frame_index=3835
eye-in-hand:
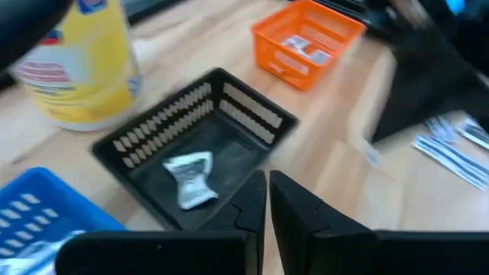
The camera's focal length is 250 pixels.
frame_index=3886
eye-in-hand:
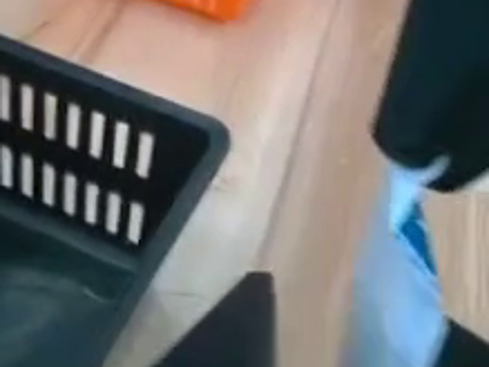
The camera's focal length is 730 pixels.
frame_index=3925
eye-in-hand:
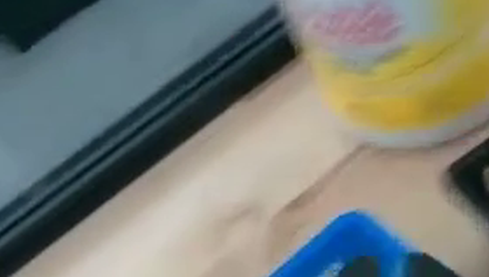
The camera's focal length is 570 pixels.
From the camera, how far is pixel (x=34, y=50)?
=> 2594 mm.
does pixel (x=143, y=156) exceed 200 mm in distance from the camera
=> Yes.
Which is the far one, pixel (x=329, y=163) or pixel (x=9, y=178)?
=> Pixel (x=9, y=178).
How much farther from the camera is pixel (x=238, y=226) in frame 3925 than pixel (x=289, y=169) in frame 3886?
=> 57 mm.
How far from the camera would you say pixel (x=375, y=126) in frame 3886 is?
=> 87 mm.
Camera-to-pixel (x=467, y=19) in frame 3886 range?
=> 81 mm.
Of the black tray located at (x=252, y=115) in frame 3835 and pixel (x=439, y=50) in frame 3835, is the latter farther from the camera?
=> No.
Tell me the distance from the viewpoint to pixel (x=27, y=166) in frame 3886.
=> 208 mm.
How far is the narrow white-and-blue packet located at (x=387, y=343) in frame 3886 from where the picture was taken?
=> 85 mm.
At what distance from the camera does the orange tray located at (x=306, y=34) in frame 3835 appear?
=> 442 mm.
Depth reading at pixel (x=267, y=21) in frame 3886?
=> 296 mm.
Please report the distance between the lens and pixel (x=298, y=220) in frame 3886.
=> 232 mm.
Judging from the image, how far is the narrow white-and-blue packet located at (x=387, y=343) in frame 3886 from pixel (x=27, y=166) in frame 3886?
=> 148 mm.
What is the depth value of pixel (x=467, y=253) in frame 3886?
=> 231 mm.
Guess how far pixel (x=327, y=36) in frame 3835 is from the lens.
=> 421 mm.
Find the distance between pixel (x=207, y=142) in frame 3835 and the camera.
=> 283 mm.
